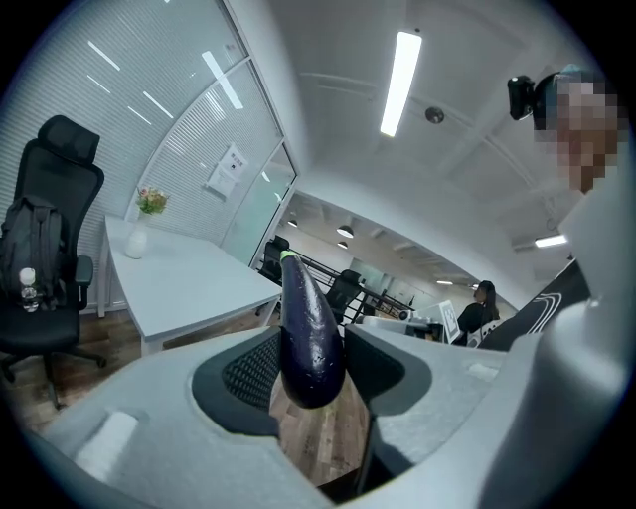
Hey, which is nearer the camera, point (x=237, y=153) or point (x=323, y=258)? Answer: Point (x=237, y=153).
Find the distance between the eggplant and the camera. Write absent for anything that's not in the picture. Answer: ~9 cm.
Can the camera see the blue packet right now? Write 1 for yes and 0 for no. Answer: 0
Guess how far point (x=420, y=169) is from the lens. Answer: ~257 cm.
